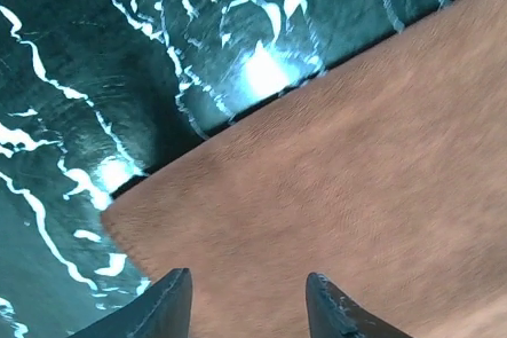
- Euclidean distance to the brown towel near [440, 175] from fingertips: 14 centimetres
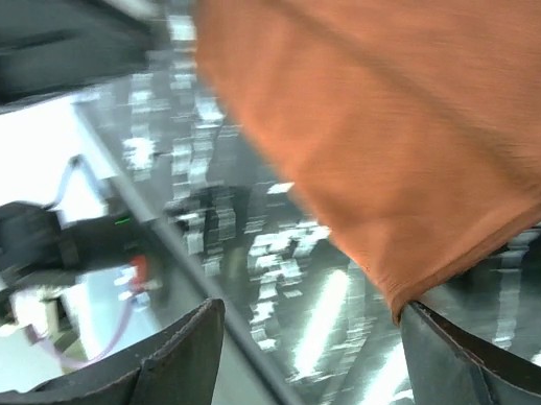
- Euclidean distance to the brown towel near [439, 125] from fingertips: 9 centimetres
